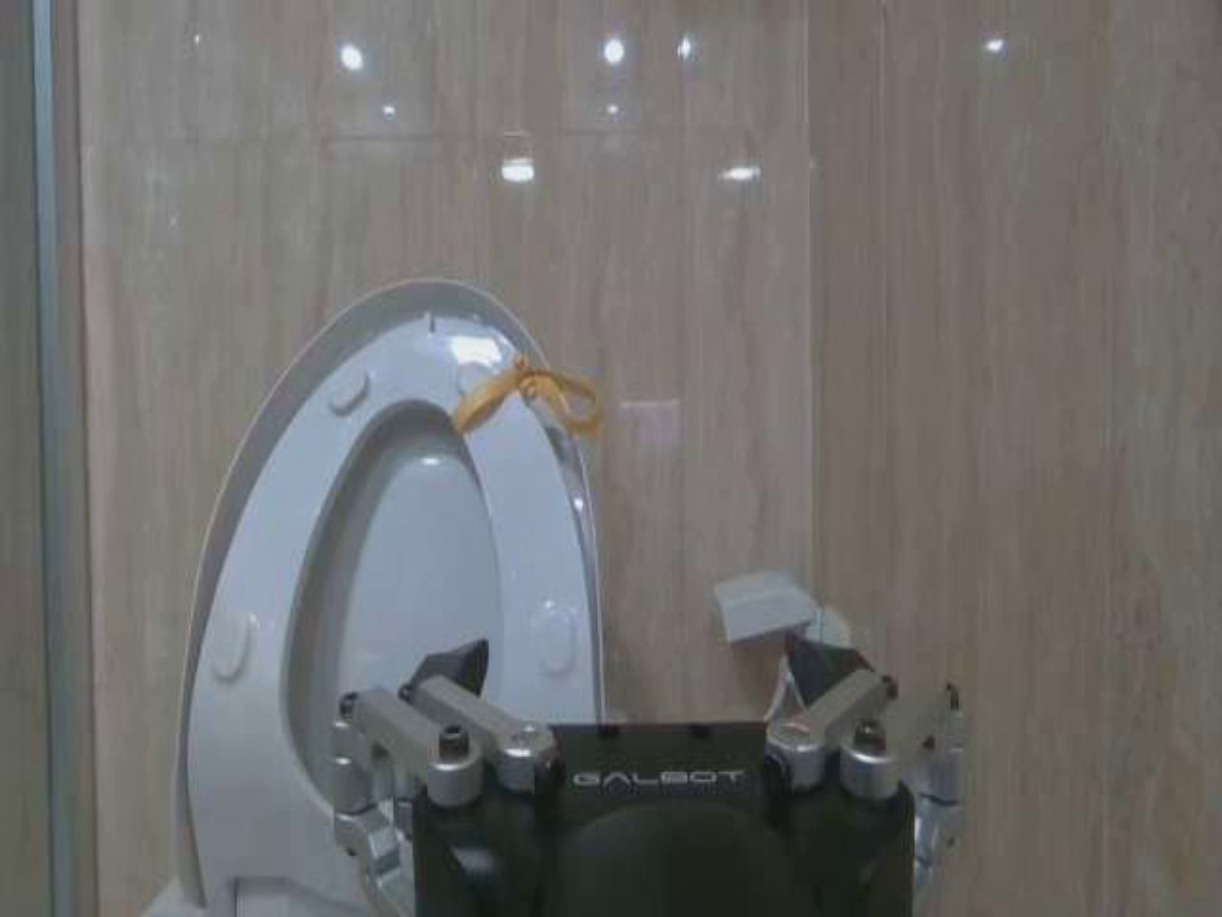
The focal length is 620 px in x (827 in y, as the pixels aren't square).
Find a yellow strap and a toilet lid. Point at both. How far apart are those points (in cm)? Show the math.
Yellow strap: at (527, 381), depth ~ 61.7 cm
Toilet lid: at (379, 539), depth ~ 63.2 cm
Gap across the image ~ 19.6 cm
Depth gap = 63.2 - 61.7 = 1.5 cm
Total distance = sqrt(gap across the image**2 + depth gap**2) = sqrt(19.6**2 + 1.5**2) = 19.7 cm
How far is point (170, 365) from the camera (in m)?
0.886
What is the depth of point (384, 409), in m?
0.625
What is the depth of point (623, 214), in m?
0.895
